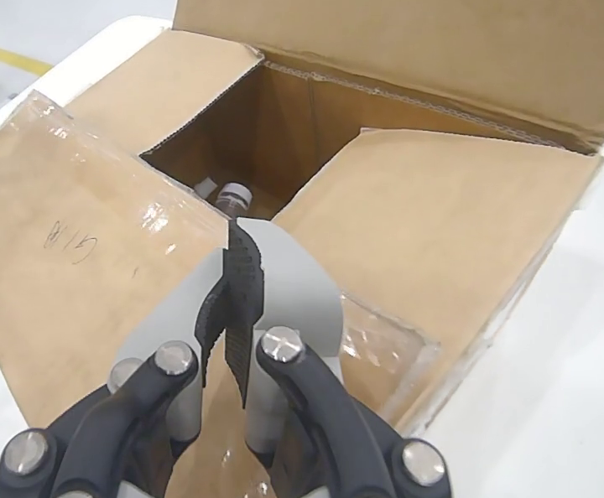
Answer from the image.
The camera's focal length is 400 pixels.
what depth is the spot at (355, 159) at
19.5 cm.
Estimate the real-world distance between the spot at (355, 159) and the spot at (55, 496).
My estimate is 17.3 cm.
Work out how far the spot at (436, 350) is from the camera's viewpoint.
Around 13.5 cm.
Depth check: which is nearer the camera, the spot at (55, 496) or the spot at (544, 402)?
The spot at (55, 496) sits closer.
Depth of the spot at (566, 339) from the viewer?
The depth is 29.8 cm.
